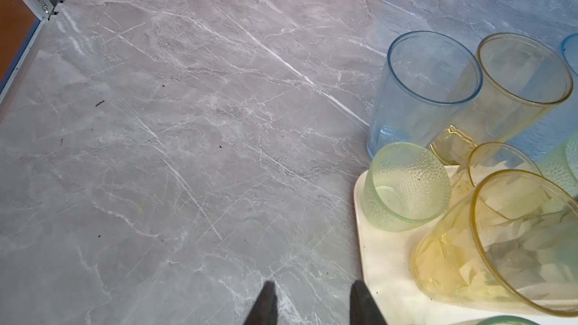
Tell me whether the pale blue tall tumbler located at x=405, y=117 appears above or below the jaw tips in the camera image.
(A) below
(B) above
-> B
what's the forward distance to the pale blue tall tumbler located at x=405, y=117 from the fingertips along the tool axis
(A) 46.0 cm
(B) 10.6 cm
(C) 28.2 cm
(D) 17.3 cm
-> D
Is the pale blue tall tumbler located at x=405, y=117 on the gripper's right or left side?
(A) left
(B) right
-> B
